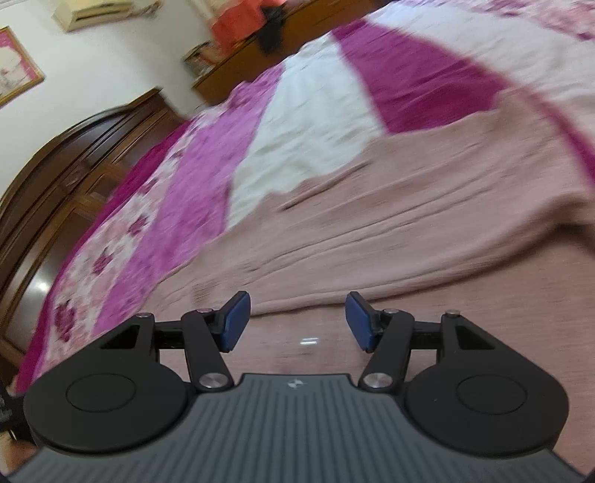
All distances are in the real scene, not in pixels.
Distance of the spot at pixel (185, 170) relative to the spot at pixel (383, 252)? -> Roughly 73.1cm.
how far the spot at pixel (380, 321) from the spot at pixel (405, 173) -> Roughly 20.2cm.
Give the 3D distance separating the spot at pixel (410, 108) and the spot at pixel (297, 109). -> Roughly 31.8cm.
Need depth of the spot at pixel (297, 109) from the camera. -> Roughly 57.9cm.
